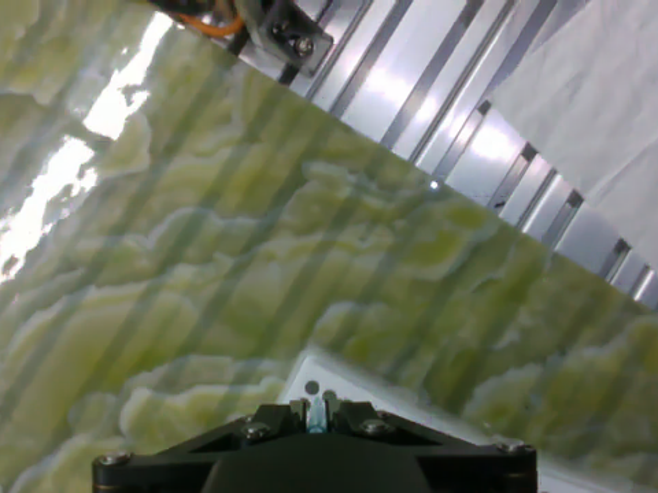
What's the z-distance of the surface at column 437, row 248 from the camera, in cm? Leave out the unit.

39.3

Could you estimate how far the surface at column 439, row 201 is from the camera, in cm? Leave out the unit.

39.4

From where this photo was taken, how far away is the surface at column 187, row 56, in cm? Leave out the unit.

40.7

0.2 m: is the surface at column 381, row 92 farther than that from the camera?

Yes

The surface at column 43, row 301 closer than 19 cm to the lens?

No

